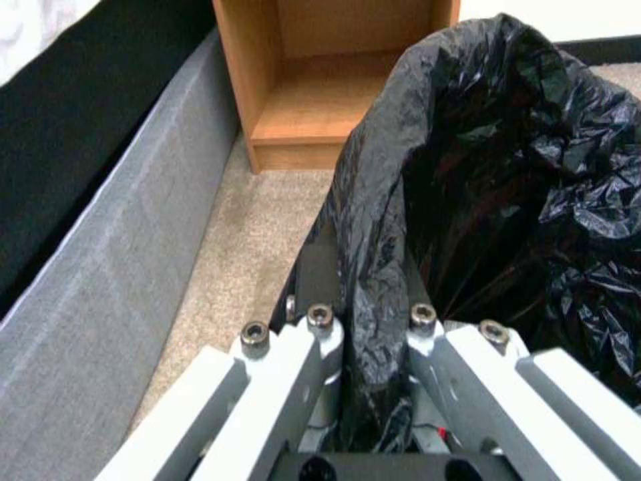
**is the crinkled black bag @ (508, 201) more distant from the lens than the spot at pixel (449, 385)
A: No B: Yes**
B: Yes

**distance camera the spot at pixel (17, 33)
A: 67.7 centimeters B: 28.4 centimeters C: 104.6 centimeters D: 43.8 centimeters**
B: 28.4 centimeters

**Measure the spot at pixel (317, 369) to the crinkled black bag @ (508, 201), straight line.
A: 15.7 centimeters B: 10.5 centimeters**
A: 15.7 centimeters

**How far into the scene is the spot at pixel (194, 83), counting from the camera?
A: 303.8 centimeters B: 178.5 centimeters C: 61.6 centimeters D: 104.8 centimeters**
C: 61.6 centimeters

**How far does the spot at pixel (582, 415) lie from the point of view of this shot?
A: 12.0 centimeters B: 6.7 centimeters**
B: 6.7 centimeters

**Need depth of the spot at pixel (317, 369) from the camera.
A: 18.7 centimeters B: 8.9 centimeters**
B: 8.9 centimeters

